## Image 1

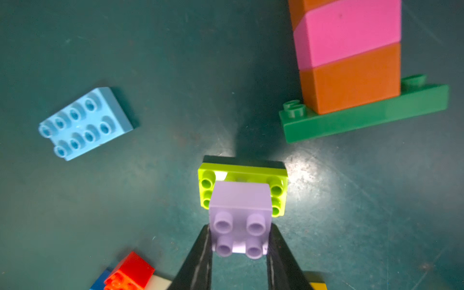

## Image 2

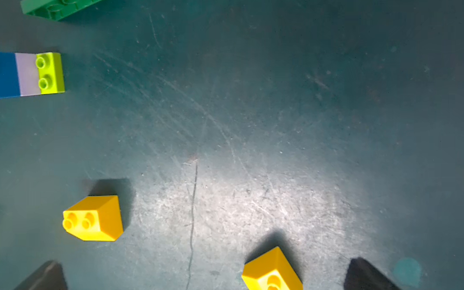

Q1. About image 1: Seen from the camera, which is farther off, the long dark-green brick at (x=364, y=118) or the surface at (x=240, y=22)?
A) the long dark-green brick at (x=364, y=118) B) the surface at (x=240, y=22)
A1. B

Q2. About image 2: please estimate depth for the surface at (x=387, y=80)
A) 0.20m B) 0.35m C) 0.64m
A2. A

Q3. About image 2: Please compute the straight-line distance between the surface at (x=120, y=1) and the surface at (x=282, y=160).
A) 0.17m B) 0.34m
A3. A

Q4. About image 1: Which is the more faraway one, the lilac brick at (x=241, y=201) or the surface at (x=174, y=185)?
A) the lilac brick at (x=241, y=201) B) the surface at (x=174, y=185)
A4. B

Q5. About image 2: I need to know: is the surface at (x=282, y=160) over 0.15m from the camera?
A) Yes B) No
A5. A

